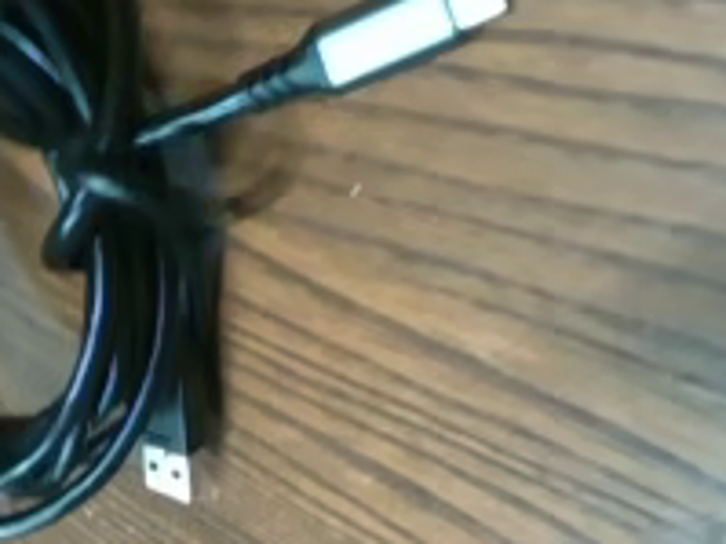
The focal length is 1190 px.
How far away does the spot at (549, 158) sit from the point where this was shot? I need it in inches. Approximately 6.8 inches.
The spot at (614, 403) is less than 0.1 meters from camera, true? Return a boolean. false
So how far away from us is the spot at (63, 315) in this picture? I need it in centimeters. It's 27.5 centimeters away.
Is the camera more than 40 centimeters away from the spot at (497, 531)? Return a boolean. false
